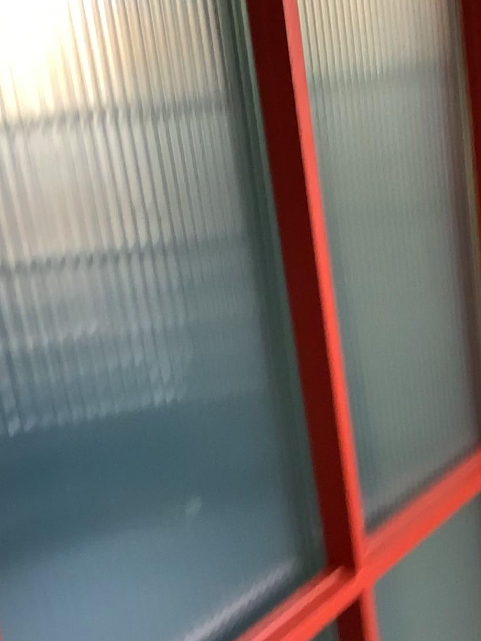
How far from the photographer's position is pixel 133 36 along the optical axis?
71cm

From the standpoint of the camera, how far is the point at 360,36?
1.35 m

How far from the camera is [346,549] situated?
846 millimetres

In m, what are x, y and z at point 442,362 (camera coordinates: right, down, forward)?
(0.30, 0.06, 1.39)

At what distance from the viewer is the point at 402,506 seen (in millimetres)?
990

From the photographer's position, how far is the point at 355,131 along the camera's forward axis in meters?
1.39

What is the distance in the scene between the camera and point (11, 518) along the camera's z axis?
619mm

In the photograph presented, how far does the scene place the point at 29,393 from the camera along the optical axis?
64 centimetres

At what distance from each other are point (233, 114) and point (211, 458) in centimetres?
29

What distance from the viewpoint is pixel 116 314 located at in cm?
71

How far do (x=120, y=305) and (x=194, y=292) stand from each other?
3.2 inches

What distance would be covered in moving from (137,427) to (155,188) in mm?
185

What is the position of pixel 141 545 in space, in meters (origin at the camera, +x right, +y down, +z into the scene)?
(-0.07, 0.17, 0.71)

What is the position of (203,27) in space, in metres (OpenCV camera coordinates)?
(-0.03, -0.24, 0.77)

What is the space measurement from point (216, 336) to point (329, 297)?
0.39 ft

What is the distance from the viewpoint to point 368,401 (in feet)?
4.36
